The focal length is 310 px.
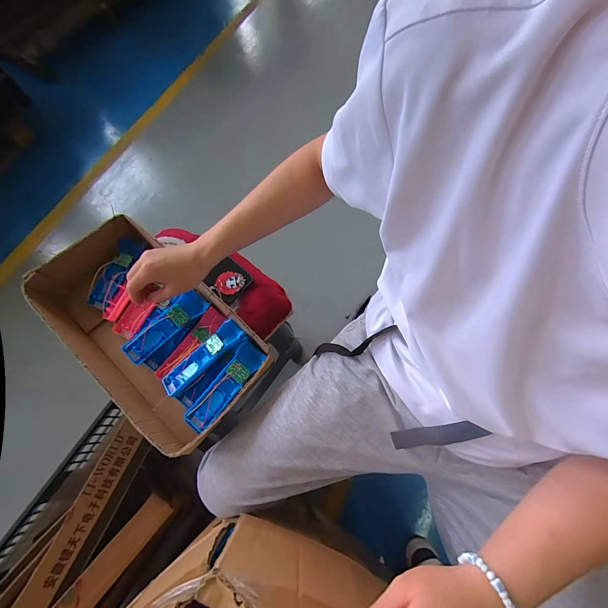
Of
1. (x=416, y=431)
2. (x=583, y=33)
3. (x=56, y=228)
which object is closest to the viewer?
(x=583, y=33)

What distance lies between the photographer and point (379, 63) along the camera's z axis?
0.191 metres

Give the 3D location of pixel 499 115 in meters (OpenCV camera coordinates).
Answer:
(0.100, -0.097, 0.160)

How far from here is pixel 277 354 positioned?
88.5 centimetres

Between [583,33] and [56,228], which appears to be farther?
[56,228]

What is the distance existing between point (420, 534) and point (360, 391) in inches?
29.09

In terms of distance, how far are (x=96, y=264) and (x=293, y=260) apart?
0.510 meters

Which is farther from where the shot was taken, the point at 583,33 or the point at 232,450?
the point at 232,450

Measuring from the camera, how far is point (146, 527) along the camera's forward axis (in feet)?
2.221

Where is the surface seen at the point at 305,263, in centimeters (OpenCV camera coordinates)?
(0.5, -12.6, 98.7)

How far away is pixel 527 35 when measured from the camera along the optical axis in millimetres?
136

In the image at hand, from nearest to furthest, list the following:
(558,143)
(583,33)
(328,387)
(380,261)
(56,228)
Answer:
(583,33)
(558,143)
(328,387)
(380,261)
(56,228)

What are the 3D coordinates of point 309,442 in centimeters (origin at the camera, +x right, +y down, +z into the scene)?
(0.8, 21.1, 47.6)

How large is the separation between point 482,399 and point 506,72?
30.4cm

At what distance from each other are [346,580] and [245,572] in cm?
14.3

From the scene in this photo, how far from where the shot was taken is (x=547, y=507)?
1.049ft

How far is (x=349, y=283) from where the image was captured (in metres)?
1.073

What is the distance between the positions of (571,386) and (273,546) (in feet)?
1.298

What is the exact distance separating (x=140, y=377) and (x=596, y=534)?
2.181 ft

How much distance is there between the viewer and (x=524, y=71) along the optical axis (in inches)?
5.61

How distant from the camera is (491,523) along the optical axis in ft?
1.465

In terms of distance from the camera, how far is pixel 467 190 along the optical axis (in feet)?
0.643

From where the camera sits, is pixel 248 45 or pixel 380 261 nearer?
pixel 380 261
